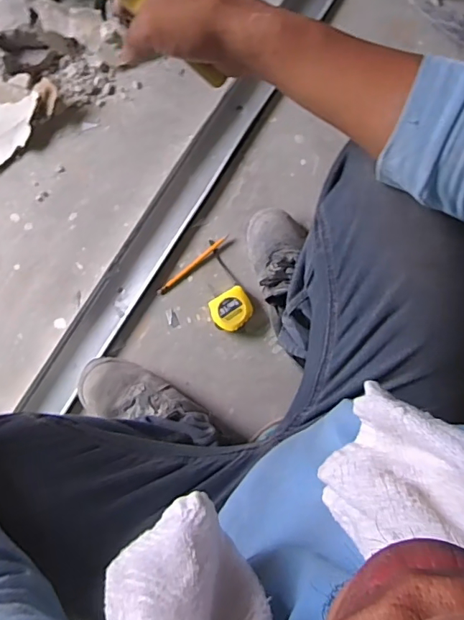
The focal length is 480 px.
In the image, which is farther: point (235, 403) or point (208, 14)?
point (235, 403)

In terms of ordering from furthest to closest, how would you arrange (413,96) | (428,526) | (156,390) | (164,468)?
(156,390) → (164,468) → (413,96) → (428,526)

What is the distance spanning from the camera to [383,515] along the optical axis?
26.2 cm

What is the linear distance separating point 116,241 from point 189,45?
53.5 centimetres

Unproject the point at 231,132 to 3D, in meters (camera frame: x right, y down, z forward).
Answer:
(-0.001, -0.318, 0.863)

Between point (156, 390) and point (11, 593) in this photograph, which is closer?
point (11, 593)

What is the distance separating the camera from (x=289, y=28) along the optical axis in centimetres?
33.6

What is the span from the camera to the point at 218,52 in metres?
0.357

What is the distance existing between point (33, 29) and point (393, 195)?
726 mm

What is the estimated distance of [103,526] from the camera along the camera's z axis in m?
0.433

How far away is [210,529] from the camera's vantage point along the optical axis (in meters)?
0.304

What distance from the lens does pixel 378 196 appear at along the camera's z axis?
40.6 centimetres

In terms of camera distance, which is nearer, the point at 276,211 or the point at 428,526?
the point at 428,526

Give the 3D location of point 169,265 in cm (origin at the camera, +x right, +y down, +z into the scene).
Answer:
(-11.2, -8.1, 86.4)

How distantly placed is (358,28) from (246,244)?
43.5 centimetres

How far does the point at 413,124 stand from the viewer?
1.081 ft

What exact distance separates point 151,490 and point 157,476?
0.014 m

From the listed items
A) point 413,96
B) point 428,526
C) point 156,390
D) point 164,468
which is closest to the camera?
point 428,526

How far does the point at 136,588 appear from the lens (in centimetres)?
25.6

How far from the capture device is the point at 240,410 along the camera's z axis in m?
0.875

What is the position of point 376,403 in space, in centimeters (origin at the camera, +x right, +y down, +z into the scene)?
(9.4, 6.1, 31.3)

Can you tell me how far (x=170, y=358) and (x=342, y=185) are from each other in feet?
1.713

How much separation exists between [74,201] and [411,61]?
660 millimetres
